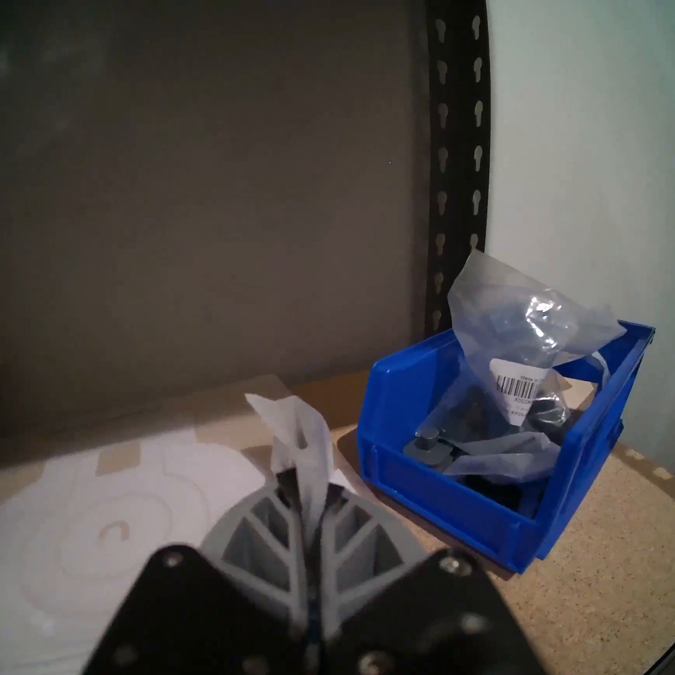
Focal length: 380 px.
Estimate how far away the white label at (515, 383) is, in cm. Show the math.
True size ≈ 2.9 cm
Edges: (508, 421), (520, 363)
Size in pixels = √((520 - 508)² + (421 - 363)²) = 59 px
Distance from the camera = focal length · true size / size in pixels = 380 · 2.9 / 59 = 18.7 cm
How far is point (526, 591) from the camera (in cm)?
15.1
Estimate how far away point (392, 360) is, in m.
0.205
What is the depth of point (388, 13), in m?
0.263
